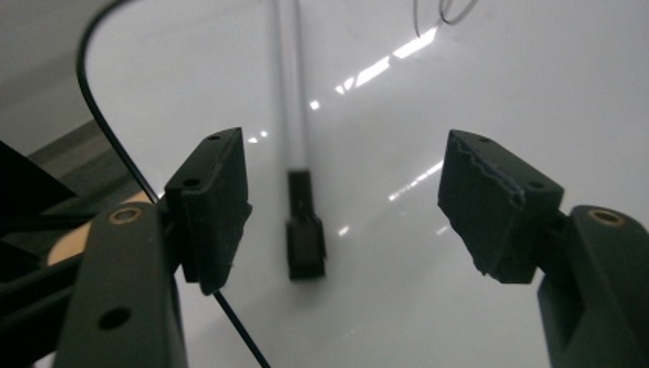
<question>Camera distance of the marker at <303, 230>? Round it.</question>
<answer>14 cm</answer>
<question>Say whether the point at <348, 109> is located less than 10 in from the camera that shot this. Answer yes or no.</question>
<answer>Yes</answer>
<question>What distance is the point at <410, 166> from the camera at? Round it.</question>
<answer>16 cm</answer>
